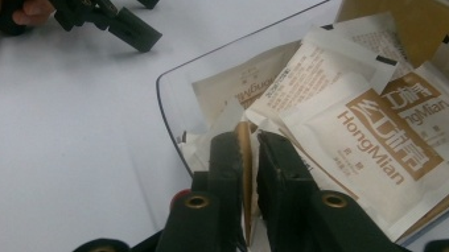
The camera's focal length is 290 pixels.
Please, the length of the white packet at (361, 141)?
About 2.6 inches
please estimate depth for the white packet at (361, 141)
About 4.9 inches
